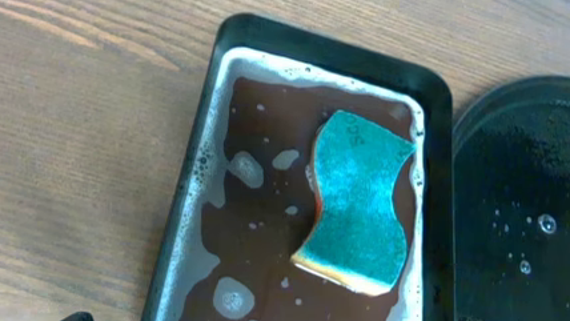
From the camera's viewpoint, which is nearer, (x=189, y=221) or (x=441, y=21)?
(x=189, y=221)

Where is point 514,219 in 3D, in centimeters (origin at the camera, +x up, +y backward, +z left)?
(-4.8, -35.5, -18.8)

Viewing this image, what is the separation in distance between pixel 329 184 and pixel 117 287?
0.497 feet

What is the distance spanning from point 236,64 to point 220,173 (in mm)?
92

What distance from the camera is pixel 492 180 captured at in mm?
365

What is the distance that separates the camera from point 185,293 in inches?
10.18

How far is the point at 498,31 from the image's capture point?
452 millimetres

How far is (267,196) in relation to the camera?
29.9cm

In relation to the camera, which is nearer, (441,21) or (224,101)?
(224,101)

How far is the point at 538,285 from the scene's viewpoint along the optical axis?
0.34 meters

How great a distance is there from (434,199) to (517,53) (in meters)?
0.22

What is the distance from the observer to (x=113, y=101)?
1.011ft

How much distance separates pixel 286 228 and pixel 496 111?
0.23 metres

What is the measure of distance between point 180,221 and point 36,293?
9.3cm

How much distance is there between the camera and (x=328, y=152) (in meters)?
0.30

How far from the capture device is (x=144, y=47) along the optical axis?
0.33m

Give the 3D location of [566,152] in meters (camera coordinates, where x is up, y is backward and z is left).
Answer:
(0.007, -0.404, -0.260)

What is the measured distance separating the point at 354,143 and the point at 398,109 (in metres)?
0.07

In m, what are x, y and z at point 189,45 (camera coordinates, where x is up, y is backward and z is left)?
(0.090, -0.344, 0.075)

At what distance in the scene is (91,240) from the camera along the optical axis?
0.27 metres

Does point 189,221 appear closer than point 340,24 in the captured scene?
Yes
